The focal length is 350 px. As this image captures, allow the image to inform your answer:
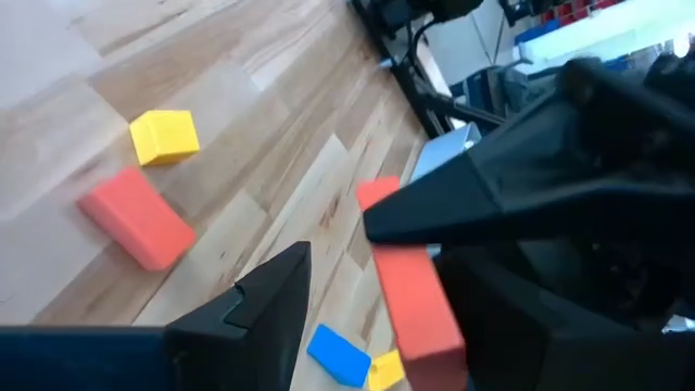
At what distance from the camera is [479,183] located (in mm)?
99

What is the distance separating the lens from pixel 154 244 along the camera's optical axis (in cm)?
21.4

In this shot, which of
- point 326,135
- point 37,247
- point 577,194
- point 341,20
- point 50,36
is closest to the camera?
point 577,194

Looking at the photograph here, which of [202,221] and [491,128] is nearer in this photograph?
[202,221]

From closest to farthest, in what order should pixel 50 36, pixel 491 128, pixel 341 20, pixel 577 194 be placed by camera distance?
pixel 577 194 < pixel 50 36 < pixel 341 20 < pixel 491 128

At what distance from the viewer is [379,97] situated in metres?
0.516

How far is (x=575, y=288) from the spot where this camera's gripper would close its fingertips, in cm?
7.1

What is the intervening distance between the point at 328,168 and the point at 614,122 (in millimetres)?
325

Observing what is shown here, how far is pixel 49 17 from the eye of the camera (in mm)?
219

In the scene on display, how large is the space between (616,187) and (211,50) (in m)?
0.317

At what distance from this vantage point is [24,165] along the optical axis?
197mm

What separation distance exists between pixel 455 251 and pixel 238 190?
0.241 metres

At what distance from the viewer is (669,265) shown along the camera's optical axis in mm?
105

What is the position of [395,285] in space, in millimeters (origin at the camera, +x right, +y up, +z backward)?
(12, -22, -91)

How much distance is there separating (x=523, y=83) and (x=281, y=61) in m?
2.451

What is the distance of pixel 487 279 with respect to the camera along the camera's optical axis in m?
0.079

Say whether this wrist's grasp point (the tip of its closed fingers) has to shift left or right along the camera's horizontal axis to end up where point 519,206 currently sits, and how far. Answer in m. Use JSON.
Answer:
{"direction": "right", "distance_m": 0.033}

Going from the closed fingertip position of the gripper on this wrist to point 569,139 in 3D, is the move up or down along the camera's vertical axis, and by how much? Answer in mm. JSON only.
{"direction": "up", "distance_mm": 36}

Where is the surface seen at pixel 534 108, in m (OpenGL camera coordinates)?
(0.058, 0.029, -0.110)

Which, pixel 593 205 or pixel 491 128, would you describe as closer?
pixel 593 205

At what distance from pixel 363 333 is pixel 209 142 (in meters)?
0.259

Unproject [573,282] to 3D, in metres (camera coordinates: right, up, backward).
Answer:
(0.079, -0.030, -0.123)

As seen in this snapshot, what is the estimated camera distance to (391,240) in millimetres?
100

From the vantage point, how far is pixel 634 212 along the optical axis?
0.263 feet

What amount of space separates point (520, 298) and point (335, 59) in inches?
16.91

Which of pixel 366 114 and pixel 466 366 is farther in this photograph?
pixel 366 114

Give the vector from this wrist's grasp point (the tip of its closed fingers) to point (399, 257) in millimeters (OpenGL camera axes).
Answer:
(3, 3, 13)
